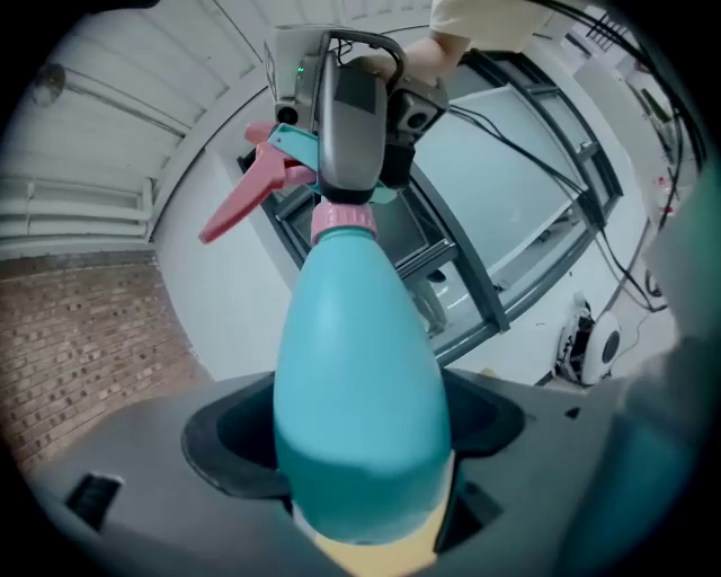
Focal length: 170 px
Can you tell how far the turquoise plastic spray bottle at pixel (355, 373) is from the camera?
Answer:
0.063m
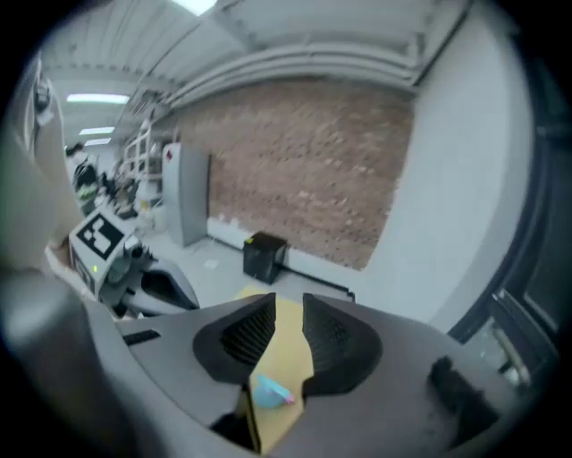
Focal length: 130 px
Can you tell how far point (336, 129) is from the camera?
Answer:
1.232m
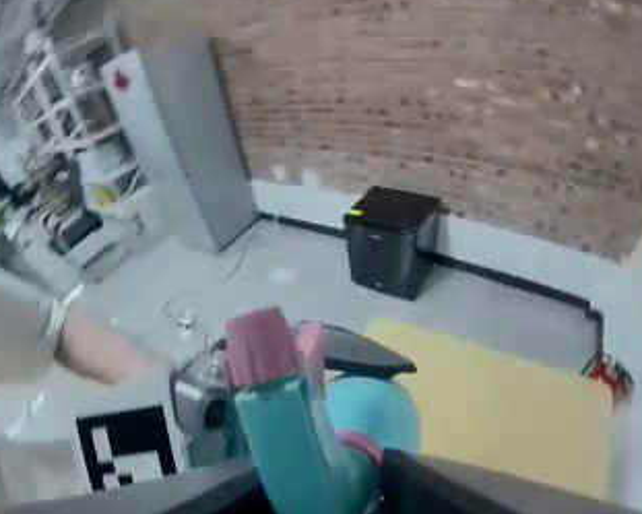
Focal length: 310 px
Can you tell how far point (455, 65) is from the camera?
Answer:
1.305m
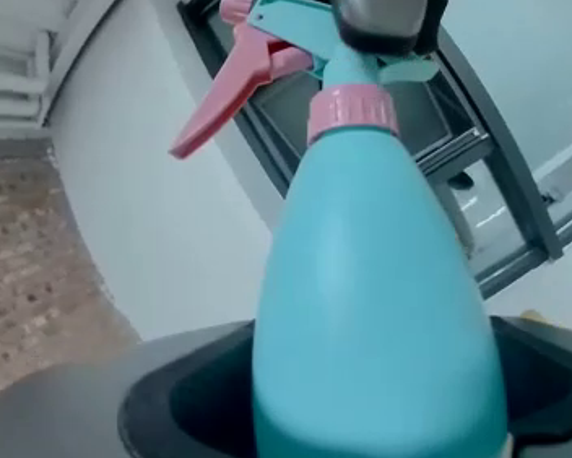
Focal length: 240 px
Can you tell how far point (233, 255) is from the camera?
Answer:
0.971m
